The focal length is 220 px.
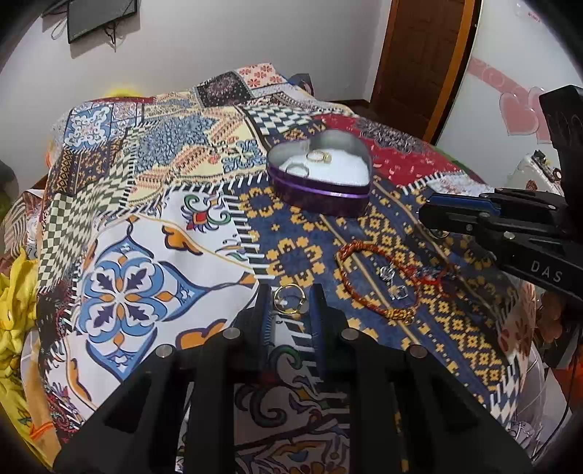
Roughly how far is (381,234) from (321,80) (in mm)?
1822

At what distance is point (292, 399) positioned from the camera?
0.275ft

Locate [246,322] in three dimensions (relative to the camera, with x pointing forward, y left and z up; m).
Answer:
(0.087, 0.019, -0.036)

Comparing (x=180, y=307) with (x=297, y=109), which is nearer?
(x=180, y=307)

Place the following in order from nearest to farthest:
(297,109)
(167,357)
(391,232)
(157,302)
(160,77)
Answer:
(167,357)
(157,302)
(391,232)
(297,109)
(160,77)

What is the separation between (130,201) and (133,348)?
0.161m

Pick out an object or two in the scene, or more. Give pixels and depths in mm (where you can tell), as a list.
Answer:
- heart-shaped tin (320, 182): 168 mm
- red bracelet (368, 280)
- gold ring (289, 299)

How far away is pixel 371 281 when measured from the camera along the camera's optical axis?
0.149 metres

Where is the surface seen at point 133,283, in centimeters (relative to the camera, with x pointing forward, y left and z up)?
(11.5, 10.2, -3.1)

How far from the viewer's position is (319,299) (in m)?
0.105

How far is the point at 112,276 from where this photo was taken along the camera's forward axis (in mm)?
110

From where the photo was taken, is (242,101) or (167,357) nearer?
(167,357)

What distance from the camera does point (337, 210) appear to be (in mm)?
182

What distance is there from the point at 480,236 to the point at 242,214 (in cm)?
18.1

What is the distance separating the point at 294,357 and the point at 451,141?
1.265 meters

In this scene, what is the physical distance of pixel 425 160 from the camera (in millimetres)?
242

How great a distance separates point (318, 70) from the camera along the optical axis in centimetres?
139.9

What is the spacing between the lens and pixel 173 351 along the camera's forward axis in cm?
6.5
